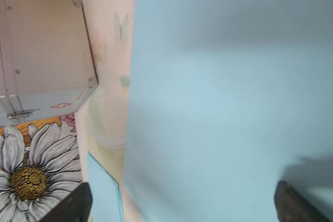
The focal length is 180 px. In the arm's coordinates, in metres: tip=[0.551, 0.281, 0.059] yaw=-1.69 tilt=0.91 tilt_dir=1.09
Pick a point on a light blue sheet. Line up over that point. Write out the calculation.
Light blue sheet: pixel (266, 82)
Where the gripper would land: (236, 157)
Error right in the image ≈ 0.016 m
Error up in the image ≈ 0.049 m
Image right, in the arm's axes = (cos(yaw), sin(yaw)) = (cos(-1.69), sin(-1.69)) = (-0.119, -0.993)
Image up, in the arm's axes = (-sin(yaw), cos(yaw)) = (0.993, -0.119)
Move = error right * image right + error up * image up = 0.016 * (-0.119, -0.993) + 0.049 * (0.993, -0.119) = (0.047, -0.022) m
New position = tip + move = (0.551, 0.281) + (0.047, -0.022) = (0.598, 0.259) m
Distance to move = sqrt(0.047^2 + (-0.022)^2) = 0.052 m
Lined up before moving (within 0.02 m)? 0.052 >= 0.02, so no
